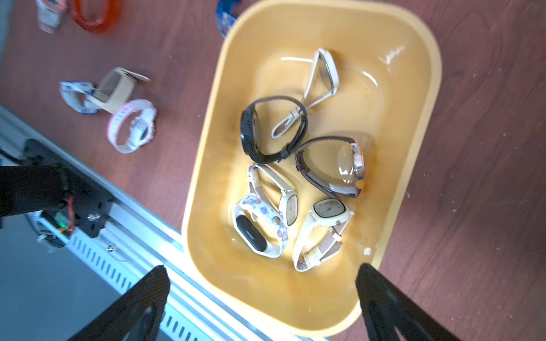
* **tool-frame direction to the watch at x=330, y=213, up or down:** down
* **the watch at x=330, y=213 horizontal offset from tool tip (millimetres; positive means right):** 63
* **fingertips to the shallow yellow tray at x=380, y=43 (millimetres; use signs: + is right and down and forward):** 94, -103, 120
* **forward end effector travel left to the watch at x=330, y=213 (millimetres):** 85
